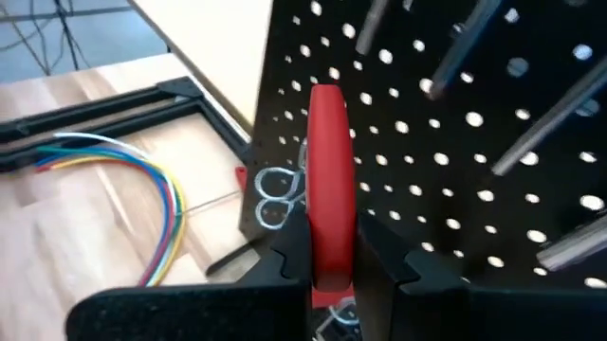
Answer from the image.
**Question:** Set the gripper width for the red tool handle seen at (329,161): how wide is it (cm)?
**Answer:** around 1.5 cm

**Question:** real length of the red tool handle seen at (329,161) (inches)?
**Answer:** around 2.8 in

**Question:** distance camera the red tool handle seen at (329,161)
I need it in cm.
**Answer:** around 9.8 cm

